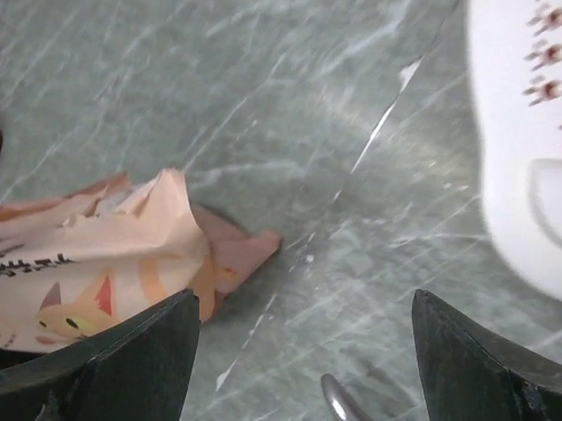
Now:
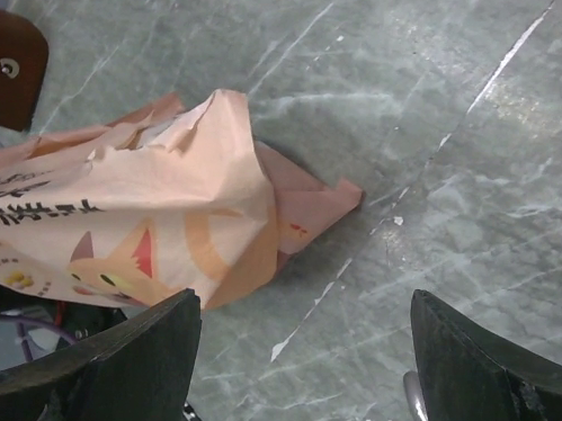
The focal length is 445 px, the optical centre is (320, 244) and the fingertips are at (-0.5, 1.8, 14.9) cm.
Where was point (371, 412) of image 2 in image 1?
out of view
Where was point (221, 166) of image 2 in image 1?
[167, 221]
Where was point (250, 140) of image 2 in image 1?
[187, 203]
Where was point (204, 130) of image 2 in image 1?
[154, 197]
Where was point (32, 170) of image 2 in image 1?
out of view
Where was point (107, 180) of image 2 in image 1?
[79, 238]
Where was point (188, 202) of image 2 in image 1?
[143, 248]
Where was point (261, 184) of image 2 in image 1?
[199, 231]
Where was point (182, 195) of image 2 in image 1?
[138, 244]
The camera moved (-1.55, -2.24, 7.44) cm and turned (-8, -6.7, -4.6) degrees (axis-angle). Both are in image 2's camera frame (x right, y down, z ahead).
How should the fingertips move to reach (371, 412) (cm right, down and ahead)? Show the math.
In image 1: out of view, so can't triangulate
Estimated depth ≈ 30.5 cm
Right of the camera = (x - centre x) * depth / focal length = (371 - 320) * 30.5 / 445 = 3.5 cm
Down from the camera = (y - centre y) * depth / focal length = (412 - 244) * 30.5 / 445 = 11.5 cm
Offset = (right, down, depth) - fingertips = (3.5, 11.5, 30.5) - (-0.5, 1.8, 14.9) = (4.0, 9.7, 15.6) cm
If I closed now, would that point be between the fingertips? no
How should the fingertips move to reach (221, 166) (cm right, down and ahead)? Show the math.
In image 1: (167, 221)
Lens distortion: small, but the point shifts too little to triangulate reliably
Estimated depth ≈ 17.9 cm
Right of the camera = (x - centre x) * depth / focal length = (221 - 320) * 17.9 / 445 = -4.0 cm
Down from the camera = (y - centre y) * depth / focal length = (166 - 244) * 17.9 / 445 = -3.1 cm
Offset = (right, down, depth) - fingertips = (-4.0, -3.1, 17.9) - (-0.5, 1.8, 14.9) = (-3.5, -4.9, 3.0) cm
If I closed now, would that point be between the fingertips? no
